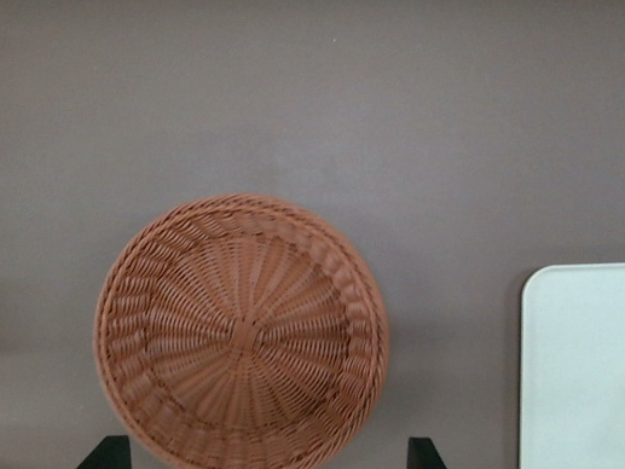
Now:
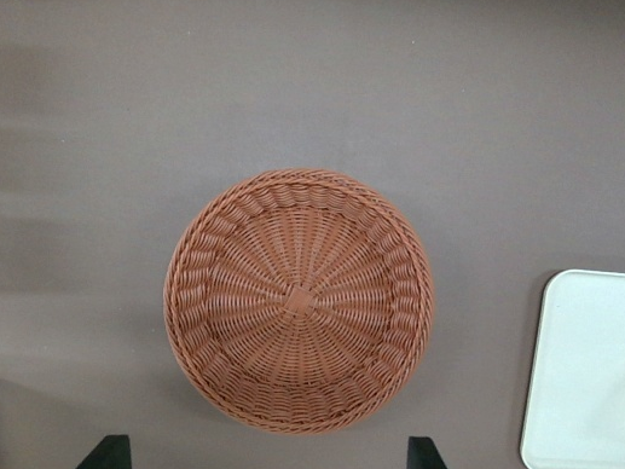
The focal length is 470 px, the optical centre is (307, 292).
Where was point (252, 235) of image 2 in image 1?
[185, 271]
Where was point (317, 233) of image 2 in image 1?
[255, 261]
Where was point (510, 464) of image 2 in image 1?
out of view
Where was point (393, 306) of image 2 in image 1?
[349, 331]
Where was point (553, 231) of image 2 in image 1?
[522, 225]
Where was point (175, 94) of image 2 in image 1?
[90, 134]
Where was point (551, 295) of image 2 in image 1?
[531, 297]
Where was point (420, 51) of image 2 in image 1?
[342, 49]
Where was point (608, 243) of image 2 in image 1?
[590, 231]
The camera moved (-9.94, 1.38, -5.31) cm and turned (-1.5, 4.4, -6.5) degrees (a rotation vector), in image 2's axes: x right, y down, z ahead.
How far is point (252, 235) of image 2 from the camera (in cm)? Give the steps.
Same point in image 1: (185, 271)
Lens distortion: small
Without the rotation = (185, 271) rotated by (1.5, -4.4, 6.5) degrees = (149, 242)
Parallax in x = 149 - 252 = -103 px
Pixels from centre = 149 - 307 = -158 px
Depth = (focal length × move right - pixels from centre × move ahead) / parallax = (470 × (-9.94) - (-158) × (-5.31)) / (-103) = (-4671.8 - 838.98) / (-103) = -5510.78 / (-103) = 53.5 cm
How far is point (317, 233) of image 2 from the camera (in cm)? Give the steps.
Same point in image 1: (255, 261)
Lens distortion: small
Without the rotation = (255, 261) rotated by (1.5, -4.4, 6.5) degrees = (223, 240)
Parallax in x = 223 - 317 = -94 px
Pixels from centre = 223 - 307 = -84 px
Depth = (focal length × move right - pixels from centre × move ahead) / parallax = (470 × (-9.94) - (-84) × (-5.31)) / (-94) = (-4671.8 - 446.04) / (-94) = -5117.84 / (-94) = 54.4 cm
